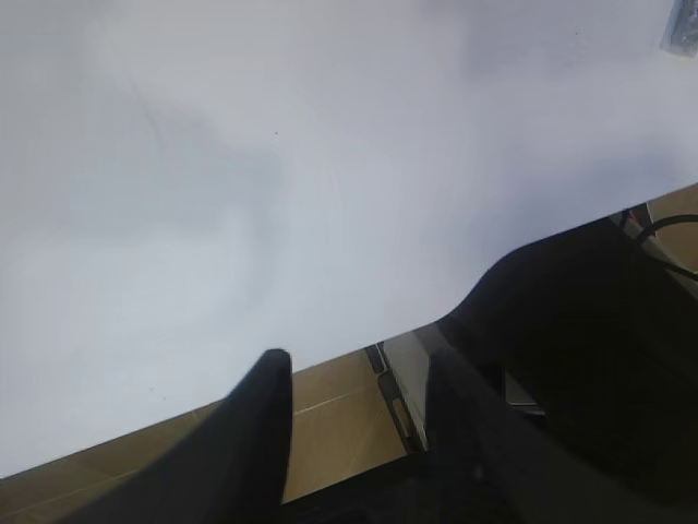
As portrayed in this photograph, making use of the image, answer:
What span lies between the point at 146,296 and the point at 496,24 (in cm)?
23.3

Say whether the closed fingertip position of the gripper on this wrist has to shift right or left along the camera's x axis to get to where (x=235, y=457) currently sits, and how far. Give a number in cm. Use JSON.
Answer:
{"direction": "left", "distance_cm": 1.8}

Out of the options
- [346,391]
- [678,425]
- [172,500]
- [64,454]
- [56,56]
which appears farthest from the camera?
[346,391]

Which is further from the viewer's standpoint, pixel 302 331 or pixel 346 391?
pixel 346 391

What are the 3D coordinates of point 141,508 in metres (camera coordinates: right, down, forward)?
(-0.025, 0.031, 0.064)

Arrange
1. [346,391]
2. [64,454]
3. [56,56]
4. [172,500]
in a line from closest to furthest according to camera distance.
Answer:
[172,500] → [56,56] → [64,454] → [346,391]

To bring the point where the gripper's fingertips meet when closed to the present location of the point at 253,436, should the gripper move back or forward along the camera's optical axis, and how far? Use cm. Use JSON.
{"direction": "back", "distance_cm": 3.6}

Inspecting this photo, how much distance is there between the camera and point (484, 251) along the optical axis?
29.9 centimetres

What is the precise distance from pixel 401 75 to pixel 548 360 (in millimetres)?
358

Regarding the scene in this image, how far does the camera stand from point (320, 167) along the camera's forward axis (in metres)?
0.28

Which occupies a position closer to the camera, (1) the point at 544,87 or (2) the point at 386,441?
(1) the point at 544,87

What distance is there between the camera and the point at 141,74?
272 millimetres

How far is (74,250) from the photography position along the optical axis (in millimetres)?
286

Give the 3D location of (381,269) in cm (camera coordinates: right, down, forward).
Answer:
(1.8, 1.4, 29.7)

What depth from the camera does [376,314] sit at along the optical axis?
0.30m

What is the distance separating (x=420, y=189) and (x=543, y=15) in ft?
0.35

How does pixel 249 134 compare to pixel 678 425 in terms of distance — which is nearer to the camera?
pixel 249 134

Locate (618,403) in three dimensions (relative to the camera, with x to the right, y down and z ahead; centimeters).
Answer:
(24.3, 14.4, 48.7)

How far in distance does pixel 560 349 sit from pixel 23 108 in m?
0.47

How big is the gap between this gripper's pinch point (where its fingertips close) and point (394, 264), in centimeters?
18.0

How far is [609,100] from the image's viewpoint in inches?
11.33

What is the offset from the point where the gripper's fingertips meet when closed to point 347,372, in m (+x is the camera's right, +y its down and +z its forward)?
(-0.007, 0.260, 1.087)

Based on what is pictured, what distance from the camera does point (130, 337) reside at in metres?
0.30

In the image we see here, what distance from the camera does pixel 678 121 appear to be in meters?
0.29

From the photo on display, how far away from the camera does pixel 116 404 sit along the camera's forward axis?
0.30m

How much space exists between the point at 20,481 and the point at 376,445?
79.2 cm

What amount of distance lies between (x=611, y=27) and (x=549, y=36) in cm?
3.3
